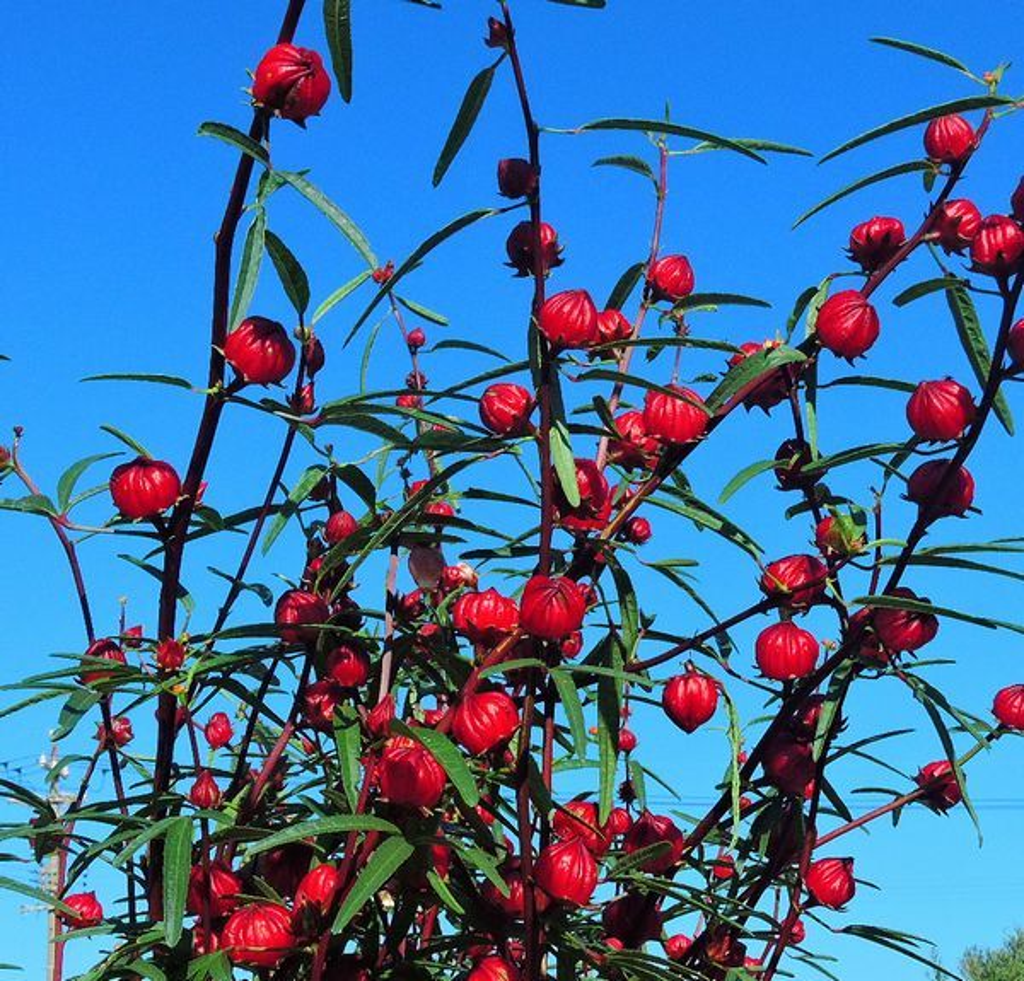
i wonder if the roselle fruit near (290, 82) is wider than 20 millimeters

Yes

Along its longest axis, how long is the green leaf near (920, 118)? Report lengths in millimetres.

close to 86 millimeters

I need the actual distance from the roselle fruit near (290, 82) to the green leaf near (920, 118), not the on-screen one. Report lengths in millimetres.

Roughly 274 millimeters in a straight line.

